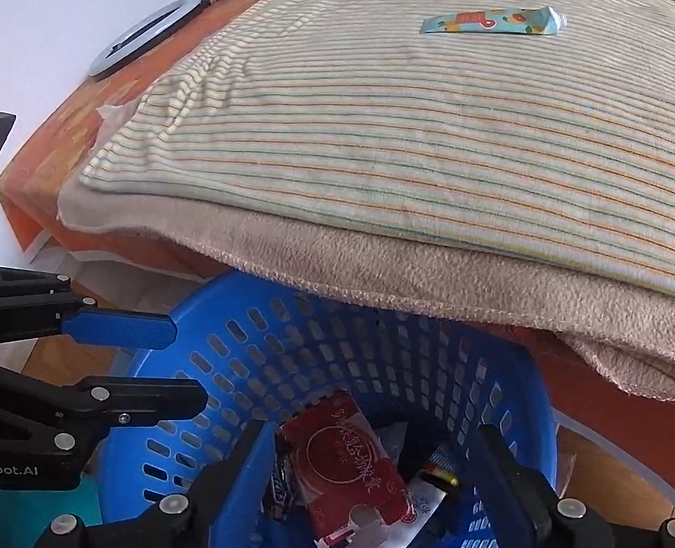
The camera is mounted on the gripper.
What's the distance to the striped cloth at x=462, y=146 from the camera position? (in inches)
6.8 in
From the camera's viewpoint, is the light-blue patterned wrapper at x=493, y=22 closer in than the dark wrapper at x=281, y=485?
yes
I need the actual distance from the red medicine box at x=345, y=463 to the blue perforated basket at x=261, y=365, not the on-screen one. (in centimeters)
10.7 cm
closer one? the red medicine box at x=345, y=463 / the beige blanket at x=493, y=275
the beige blanket
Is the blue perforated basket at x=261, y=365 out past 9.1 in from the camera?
yes
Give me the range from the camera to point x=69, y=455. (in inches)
3.5 in
